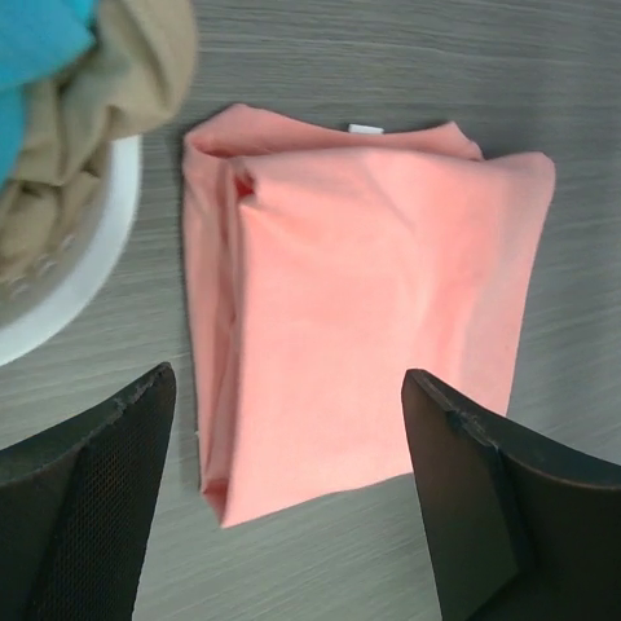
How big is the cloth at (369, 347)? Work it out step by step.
Real span ~ 21.7 cm
Edge pixels: (369, 135), (369, 484)
Span in the image = 484 - 135 = 349 px
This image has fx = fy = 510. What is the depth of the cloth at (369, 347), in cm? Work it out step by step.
Distance = focal length * real span / span in the image = 510 * 21.7 / 349 = 31.7 cm
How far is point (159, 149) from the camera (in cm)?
25.6
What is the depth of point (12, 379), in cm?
24.5
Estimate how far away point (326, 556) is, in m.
0.375
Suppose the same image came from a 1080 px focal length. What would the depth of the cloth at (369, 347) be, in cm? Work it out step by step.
Distance = focal length * real span / span in the image = 1080 * 21.7 / 349 = 67.2 cm
